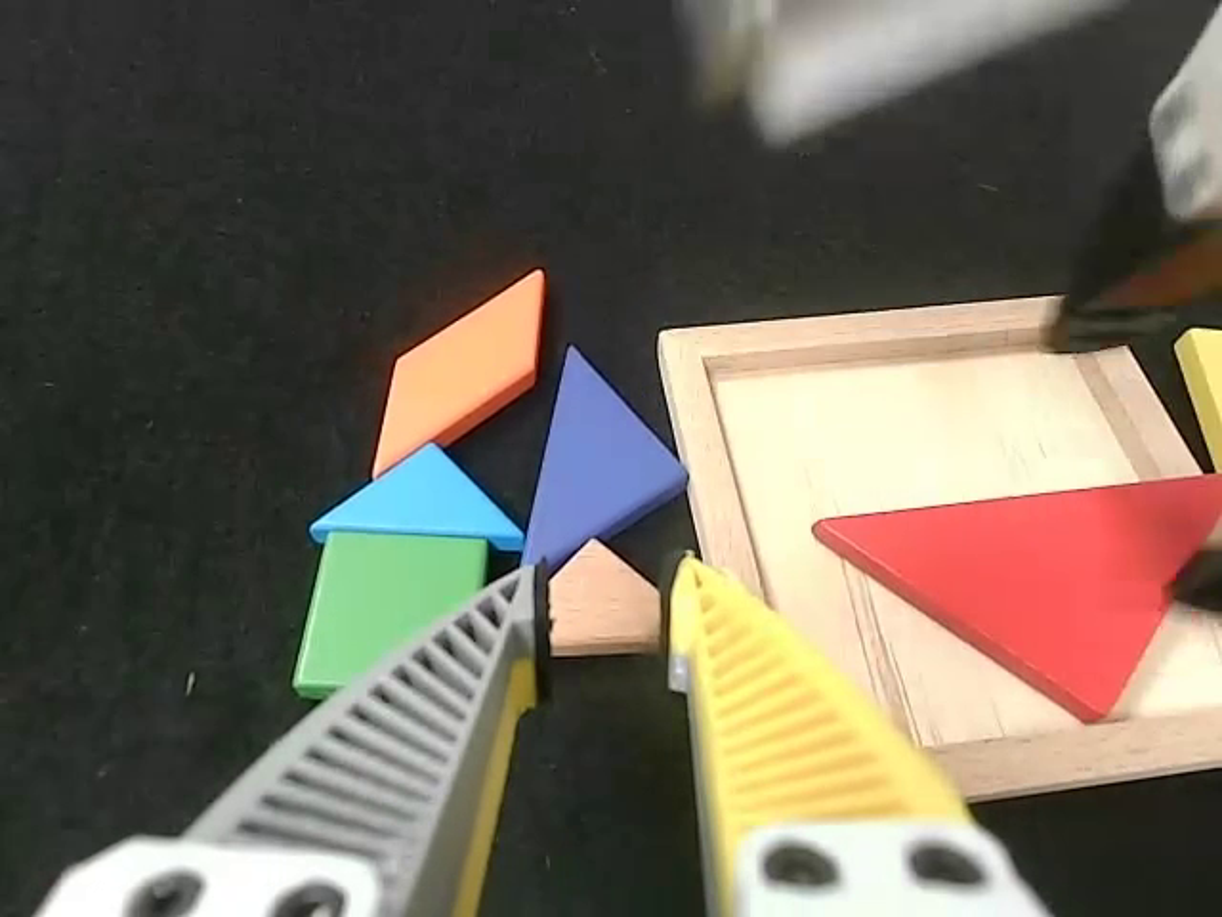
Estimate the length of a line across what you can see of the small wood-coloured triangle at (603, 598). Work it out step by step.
Physical size ≈ 2.4 cm
Edge pixels: (601, 543), (605, 653)
Size in pixels = √((605 − 601)² + (653 − 543)²) = 110 px
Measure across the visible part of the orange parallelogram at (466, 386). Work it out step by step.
Physical size ≈ 2.6 cm
Edge pixels: (433, 335), (487, 419)
Size in pixels = √((487 − 433)² + (419 − 335)²) = 100 px
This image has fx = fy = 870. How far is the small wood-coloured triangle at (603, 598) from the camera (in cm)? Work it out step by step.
Distance = focal length × physical size ÷ size in pixels = 870 × 2.4 ÷ 110 = 19.0 cm
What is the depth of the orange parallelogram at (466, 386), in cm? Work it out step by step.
Distance = focal length × physical size ÷ size in pixels = 870 × 2.6 ÷ 100 = 22.6 cm
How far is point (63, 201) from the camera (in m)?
0.239
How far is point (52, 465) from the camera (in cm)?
19.8
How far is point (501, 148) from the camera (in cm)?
25.8
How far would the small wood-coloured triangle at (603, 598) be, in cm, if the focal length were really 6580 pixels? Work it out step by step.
Distance = focal length × physical size ÷ size in pixels = 6580 × 2.4 ÷ 110 = 143.6 cm
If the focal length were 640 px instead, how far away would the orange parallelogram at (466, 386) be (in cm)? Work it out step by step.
Distance = focal length × physical size ÷ size in pixels = 640 × 2.6 ÷ 100 = 16.6 cm
